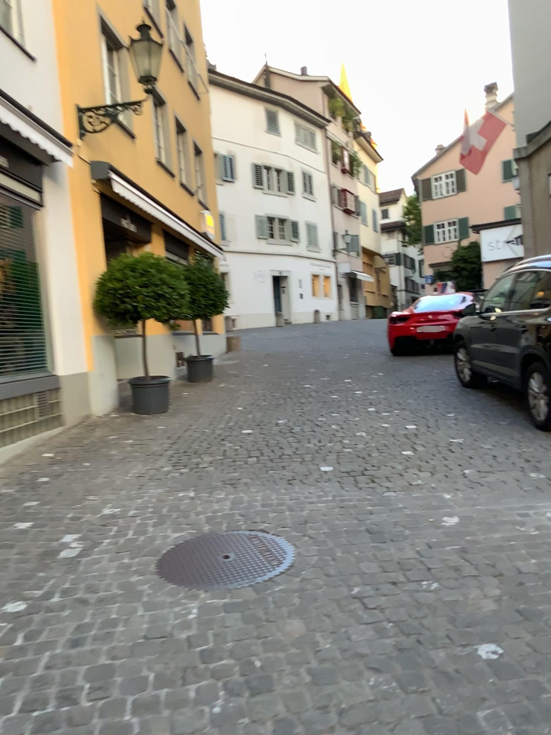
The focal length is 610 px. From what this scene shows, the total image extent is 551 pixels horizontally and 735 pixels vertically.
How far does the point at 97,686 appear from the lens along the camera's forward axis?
216 cm

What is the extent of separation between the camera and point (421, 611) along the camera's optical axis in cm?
256

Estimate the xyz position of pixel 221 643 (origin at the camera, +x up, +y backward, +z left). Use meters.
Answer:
(-1.11, -2.38, 0.21)

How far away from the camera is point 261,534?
349 centimetres

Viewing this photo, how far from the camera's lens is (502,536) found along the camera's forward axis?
3332mm

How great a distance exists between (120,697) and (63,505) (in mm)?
2345

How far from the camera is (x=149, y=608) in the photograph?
106 inches

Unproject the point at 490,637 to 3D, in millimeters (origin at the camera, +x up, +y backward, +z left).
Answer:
(-1077, -2350, -839)

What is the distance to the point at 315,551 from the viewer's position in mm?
3219

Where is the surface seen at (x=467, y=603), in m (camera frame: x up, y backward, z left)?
(-1.05, -2.62, -0.84)

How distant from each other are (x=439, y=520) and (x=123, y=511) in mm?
2032

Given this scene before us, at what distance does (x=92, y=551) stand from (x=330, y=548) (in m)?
1.34

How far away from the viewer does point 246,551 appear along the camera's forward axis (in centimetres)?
326

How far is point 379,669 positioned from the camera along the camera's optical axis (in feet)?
7.11

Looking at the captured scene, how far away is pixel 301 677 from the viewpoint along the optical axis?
7.01 ft
